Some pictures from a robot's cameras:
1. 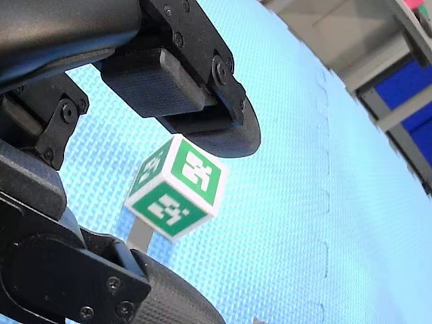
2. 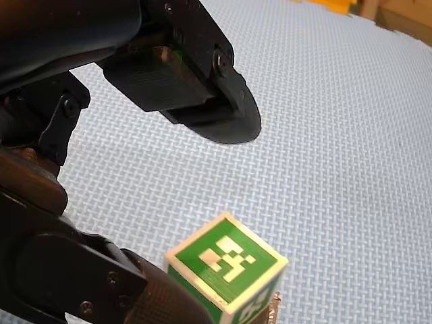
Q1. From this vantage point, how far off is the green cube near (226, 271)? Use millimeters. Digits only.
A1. 149

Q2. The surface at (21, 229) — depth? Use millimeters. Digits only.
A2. 79

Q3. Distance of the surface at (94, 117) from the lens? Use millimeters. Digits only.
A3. 261

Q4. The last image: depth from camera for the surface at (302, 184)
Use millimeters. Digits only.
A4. 236

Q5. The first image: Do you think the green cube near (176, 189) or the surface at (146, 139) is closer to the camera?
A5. green cube near (176, 189)

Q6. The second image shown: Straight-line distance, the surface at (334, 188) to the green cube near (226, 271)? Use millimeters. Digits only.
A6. 111

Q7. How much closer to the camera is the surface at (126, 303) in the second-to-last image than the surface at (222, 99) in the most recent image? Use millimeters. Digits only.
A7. 39

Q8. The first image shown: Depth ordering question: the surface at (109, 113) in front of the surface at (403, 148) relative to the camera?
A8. Yes

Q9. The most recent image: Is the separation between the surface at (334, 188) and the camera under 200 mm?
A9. No

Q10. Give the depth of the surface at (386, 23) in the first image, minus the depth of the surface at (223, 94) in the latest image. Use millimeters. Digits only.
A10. 2012

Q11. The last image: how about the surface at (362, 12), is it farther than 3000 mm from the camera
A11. No

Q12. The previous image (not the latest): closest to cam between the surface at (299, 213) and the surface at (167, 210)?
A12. surface at (167, 210)

